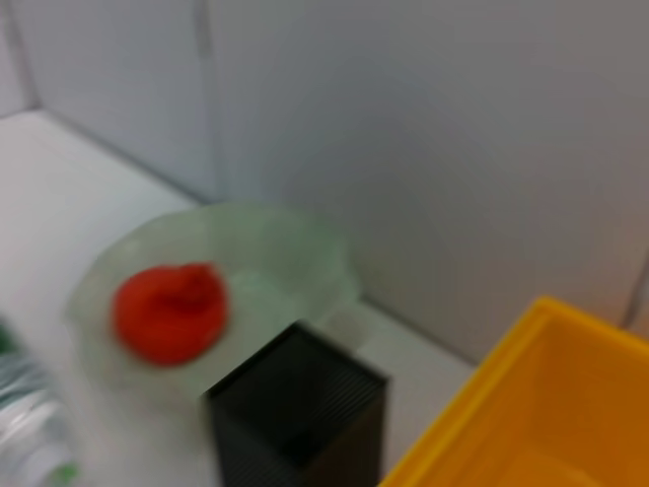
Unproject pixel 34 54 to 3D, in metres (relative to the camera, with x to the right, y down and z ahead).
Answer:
(-0.371, -0.239, 0.776)

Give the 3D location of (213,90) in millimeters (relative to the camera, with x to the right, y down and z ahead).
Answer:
(-106, -139, 555)

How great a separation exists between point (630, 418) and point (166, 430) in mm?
302

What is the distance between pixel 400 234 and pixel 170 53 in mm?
282

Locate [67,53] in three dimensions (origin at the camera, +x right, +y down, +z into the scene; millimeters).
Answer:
(-305, -221, 716)

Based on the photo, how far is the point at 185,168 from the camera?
65.4cm

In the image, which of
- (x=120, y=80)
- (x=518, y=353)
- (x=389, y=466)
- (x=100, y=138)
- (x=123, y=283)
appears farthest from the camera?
(x=100, y=138)

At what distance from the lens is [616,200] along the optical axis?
13.68 inches

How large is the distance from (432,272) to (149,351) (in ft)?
0.721

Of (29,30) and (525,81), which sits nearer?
(525,81)

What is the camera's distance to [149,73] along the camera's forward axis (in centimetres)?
61.5

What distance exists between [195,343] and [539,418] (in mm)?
251

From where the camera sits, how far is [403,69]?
1.325ft

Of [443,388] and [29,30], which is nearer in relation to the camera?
[443,388]

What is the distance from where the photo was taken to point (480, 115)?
380mm

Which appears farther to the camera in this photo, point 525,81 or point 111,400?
point 111,400

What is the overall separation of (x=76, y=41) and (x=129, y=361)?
15.93 inches

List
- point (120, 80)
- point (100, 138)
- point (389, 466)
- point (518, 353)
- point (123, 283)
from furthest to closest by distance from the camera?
point (100, 138) > point (120, 80) > point (123, 283) > point (389, 466) > point (518, 353)

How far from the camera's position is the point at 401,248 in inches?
19.00

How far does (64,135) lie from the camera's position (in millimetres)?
786

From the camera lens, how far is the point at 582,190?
1.174 ft

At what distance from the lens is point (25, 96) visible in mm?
834

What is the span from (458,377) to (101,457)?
0.858ft
